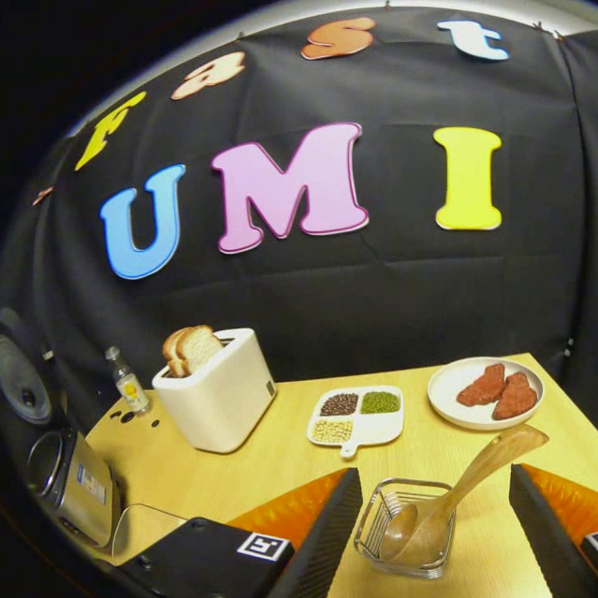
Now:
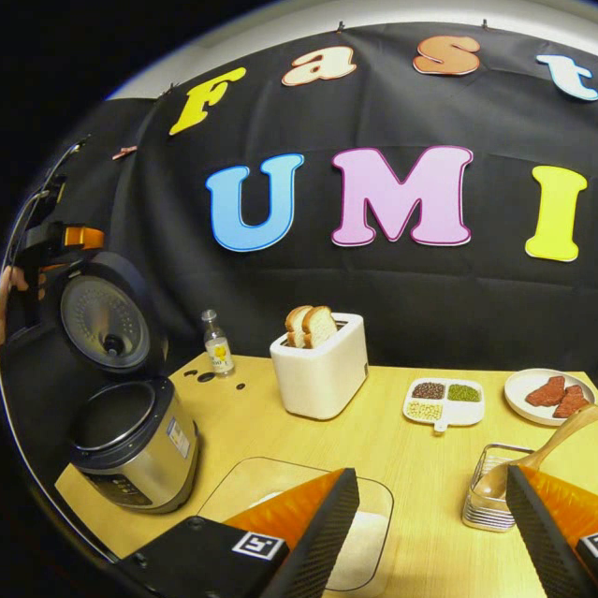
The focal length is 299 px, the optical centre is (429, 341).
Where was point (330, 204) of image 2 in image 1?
[214, 210]
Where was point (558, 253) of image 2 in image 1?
[477, 221]
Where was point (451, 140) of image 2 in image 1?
[337, 118]
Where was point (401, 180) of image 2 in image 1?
[284, 169]
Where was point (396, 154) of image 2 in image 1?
[277, 143]
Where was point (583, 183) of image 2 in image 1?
[496, 142]
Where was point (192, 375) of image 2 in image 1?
[116, 417]
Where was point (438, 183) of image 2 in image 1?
[324, 165]
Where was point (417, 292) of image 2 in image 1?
[318, 290]
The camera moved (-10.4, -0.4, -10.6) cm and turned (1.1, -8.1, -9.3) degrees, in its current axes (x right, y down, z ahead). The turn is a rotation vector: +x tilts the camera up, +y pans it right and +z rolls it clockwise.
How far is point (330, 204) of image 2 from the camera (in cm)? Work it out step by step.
Same point in image 1: (214, 210)
Lens distortion: too large to triangulate
Depth by eye: about 66.5 cm
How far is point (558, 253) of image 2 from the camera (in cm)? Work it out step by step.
Same point in image 1: (477, 221)
Lens distortion: too large to triangulate
Depth by eye: about 73.6 cm
